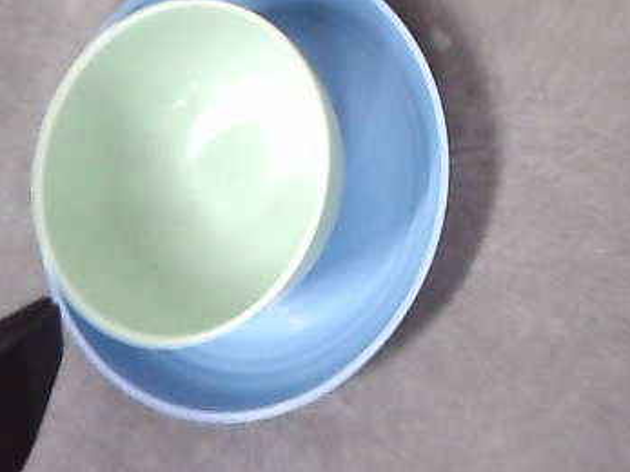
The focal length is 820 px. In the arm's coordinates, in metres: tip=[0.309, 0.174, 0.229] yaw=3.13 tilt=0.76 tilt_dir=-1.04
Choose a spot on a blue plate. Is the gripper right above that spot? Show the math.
Blue plate: pixel (313, 338)
Spot straight below the gripper: (602, 338)
Error right in the image: about -0.114 m
Error up in the image: about -0.001 m
Image right, in the arm's axes = (cos(yaw), sin(yaw)) = (cos(3.13), sin(3.13)) = (-1.000, 0.012)
Image up, in the arm's axes = (-sin(yaw), cos(yaw)) = (-0.012, -1.000)
Move = error right * image right + error up * image up = -0.114 * (-1.000, 0.012) + (-0.001) * (-0.012, -1.000) = (0.114, 0.000) m
Goal = tip + move = (0.309, 0.174) + (0.114, 0.000) = (0.423, 0.174) m
Length of the move = sqrt(0.114^2 + 0.000^2) = 0.114 m
Lined up (within 0.02 m)? 0.114 >= 0.02, so no
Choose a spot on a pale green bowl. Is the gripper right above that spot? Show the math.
Pale green bowl: pixel (187, 169)
Spot straight below the gripper: (602, 338)
Error right in the image: about -0.175 m
Error up in the image: about 0.073 m
Image right, in the arm's axes = (cos(yaw), sin(yaw)) = (cos(3.13), sin(3.13)) = (-1.000, 0.012)
Image up, in the arm's axes = (-sin(yaw), cos(yaw)) = (-0.012, -1.000)
Move = error right * image right + error up * image up = -0.175 * (-1.000, 0.012) + 0.073 * (-0.012, -1.000) = (0.174, -0.075) m
Goal = tip + move = (0.309, 0.174) + (0.174, -0.075) = (0.483, 0.099) m
Length of the move = sqrt(0.174^2 + (-0.075)^2) = 0.189 m
Lined up (within 0.02 m)? 0.189 >= 0.02, so no
